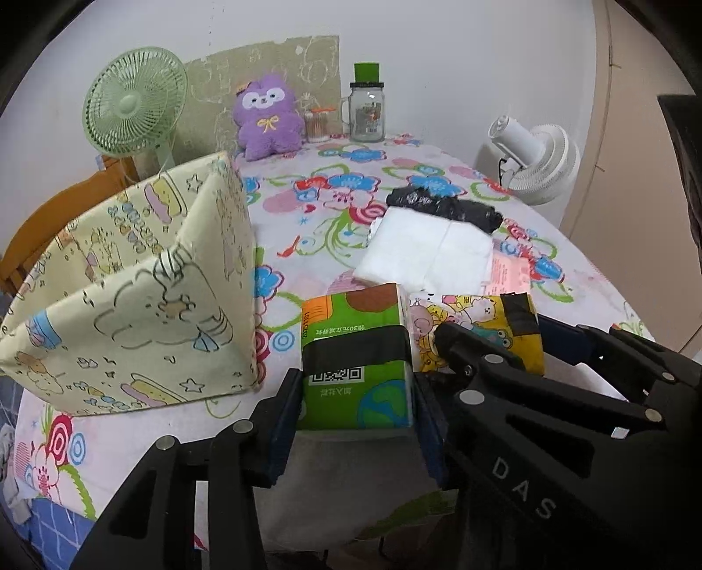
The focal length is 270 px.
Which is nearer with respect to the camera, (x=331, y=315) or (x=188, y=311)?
(x=188, y=311)

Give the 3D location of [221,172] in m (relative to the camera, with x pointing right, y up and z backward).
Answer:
(-0.083, 0.084, -0.139)

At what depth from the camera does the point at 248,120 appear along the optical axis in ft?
1.39

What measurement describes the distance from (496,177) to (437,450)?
1008 mm

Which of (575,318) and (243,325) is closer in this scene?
(243,325)

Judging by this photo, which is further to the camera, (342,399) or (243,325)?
(243,325)

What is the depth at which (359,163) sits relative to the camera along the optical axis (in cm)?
39.9

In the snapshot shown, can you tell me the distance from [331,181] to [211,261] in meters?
0.29

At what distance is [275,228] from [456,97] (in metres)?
0.71

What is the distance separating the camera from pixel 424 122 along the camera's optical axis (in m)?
0.61

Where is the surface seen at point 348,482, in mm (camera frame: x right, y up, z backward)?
(-3, -85, -110)

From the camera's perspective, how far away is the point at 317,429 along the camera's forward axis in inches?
3.84

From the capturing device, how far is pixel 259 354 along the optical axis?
0.16 metres

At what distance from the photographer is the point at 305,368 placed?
0.12 metres

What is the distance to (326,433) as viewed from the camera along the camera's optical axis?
10.0 cm

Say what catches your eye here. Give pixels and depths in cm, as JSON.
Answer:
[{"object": "pale yellow fabric storage box", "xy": [132, 298], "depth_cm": 7.4}, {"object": "green tissue pack", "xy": [356, 355], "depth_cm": 11.2}]

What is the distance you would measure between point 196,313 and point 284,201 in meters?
0.25

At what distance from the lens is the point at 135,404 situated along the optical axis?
0.12 m
